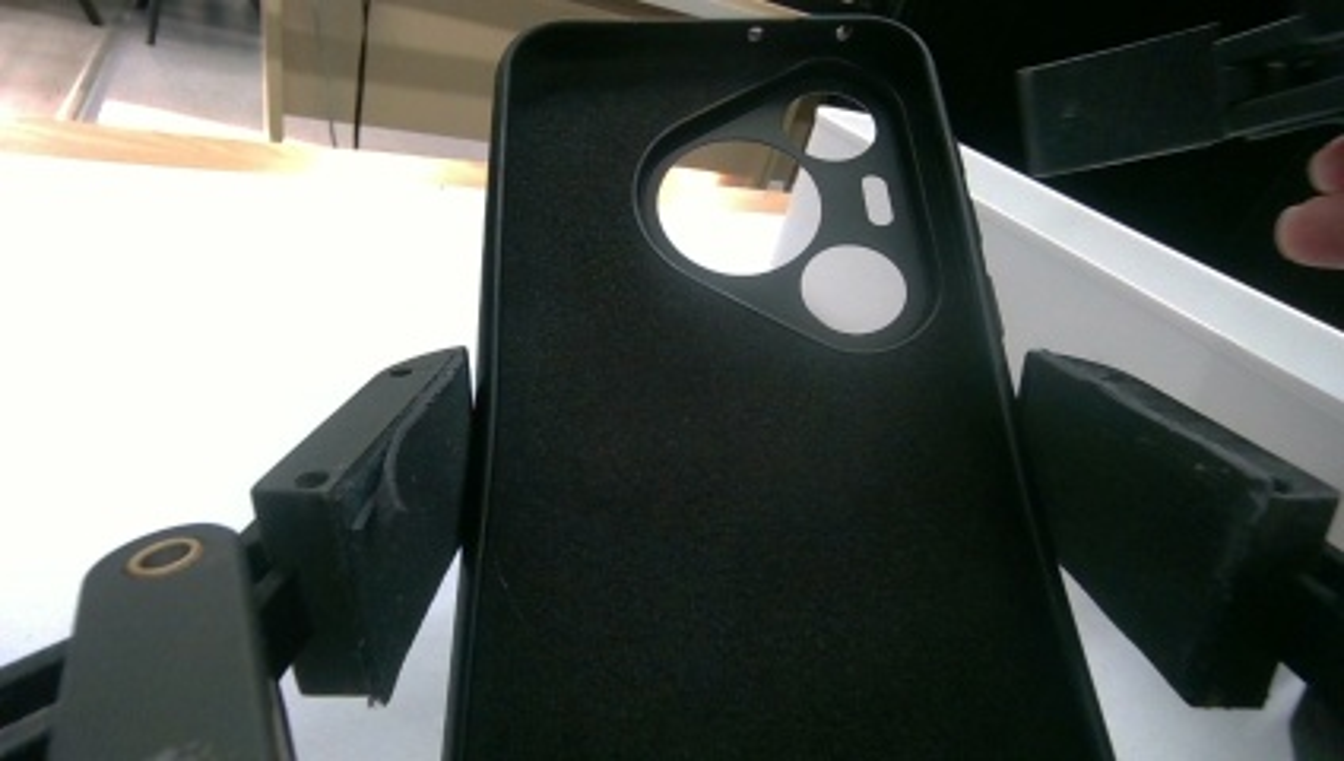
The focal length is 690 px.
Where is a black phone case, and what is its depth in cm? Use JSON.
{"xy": [762, 578], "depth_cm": 8.2}
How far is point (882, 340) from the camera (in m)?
0.10
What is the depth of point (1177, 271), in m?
0.29
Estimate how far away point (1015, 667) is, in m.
0.08
